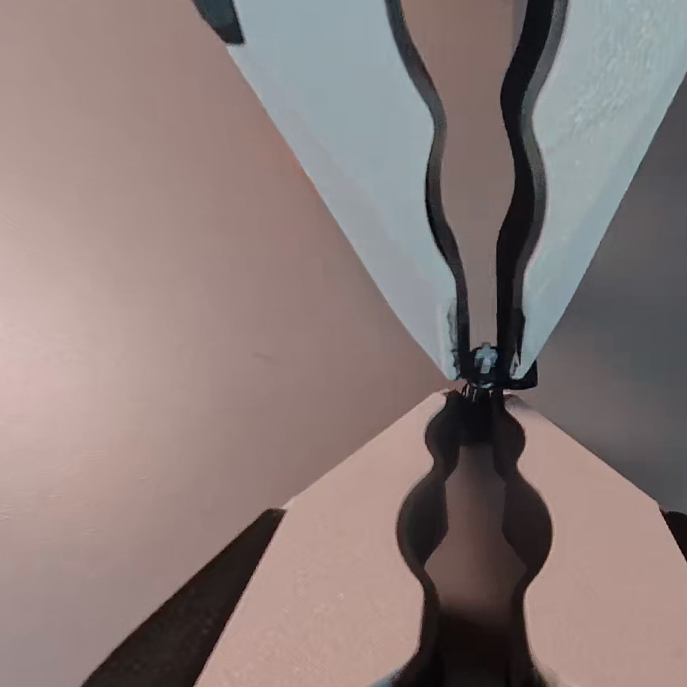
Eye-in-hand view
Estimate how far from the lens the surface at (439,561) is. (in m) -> Around 0.138 m.
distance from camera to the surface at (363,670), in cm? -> Around 6.6 cm.
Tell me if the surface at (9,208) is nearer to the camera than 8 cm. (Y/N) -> N.
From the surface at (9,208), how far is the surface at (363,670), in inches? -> Around 7.0 in.
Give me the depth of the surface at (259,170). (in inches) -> Around 7.8 in.
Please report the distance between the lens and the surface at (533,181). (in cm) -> Around 9.2 cm.
